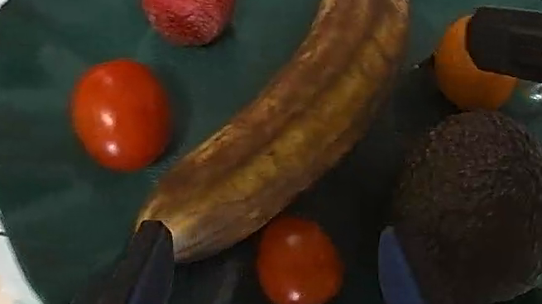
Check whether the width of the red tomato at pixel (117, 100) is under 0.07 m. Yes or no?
yes
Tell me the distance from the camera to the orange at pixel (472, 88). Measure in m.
0.184 m
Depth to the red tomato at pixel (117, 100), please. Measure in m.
0.154 m
